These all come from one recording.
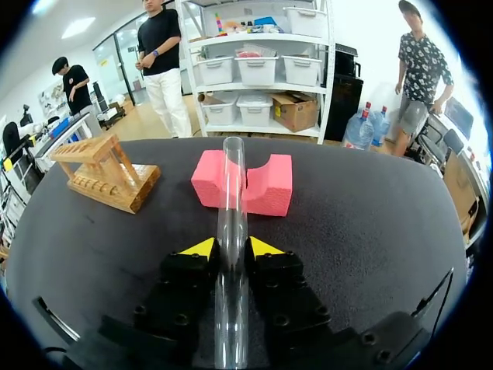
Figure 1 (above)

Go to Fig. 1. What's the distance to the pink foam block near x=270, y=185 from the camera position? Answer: about 125 mm
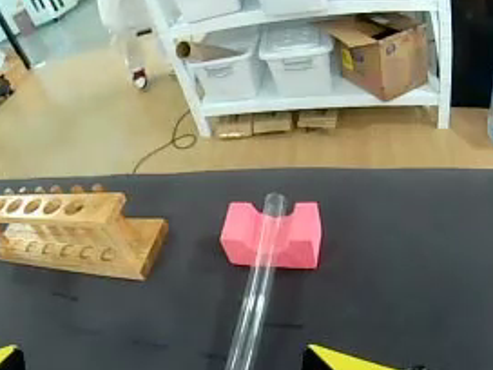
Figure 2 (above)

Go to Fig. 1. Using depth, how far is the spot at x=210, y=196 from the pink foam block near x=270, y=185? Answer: about 57 mm
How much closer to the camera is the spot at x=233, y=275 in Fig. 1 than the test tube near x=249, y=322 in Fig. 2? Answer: 184 mm
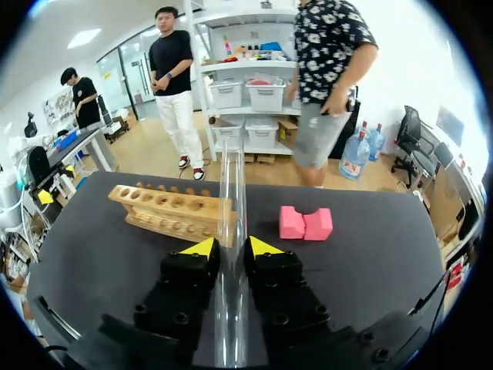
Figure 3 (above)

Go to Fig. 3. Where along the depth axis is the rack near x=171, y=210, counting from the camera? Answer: about 210 mm
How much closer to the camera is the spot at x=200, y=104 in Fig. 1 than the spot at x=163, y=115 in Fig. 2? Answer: 837 mm
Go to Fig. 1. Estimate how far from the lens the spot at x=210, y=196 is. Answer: about 148 mm
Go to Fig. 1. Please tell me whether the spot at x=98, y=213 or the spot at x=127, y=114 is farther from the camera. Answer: the spot at x=127, y=114
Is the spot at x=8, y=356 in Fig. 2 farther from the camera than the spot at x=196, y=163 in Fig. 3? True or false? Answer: false
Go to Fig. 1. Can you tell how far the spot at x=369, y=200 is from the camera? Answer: about 150 mm
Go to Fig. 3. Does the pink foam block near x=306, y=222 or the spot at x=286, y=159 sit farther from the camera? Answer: the spot at x=286, y=159
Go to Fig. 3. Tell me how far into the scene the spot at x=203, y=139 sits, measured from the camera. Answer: about 2181 mm
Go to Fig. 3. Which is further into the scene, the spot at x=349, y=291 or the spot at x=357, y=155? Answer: the spot at x=357, y=155
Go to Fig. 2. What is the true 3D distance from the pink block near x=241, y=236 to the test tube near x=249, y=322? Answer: about 74 mm
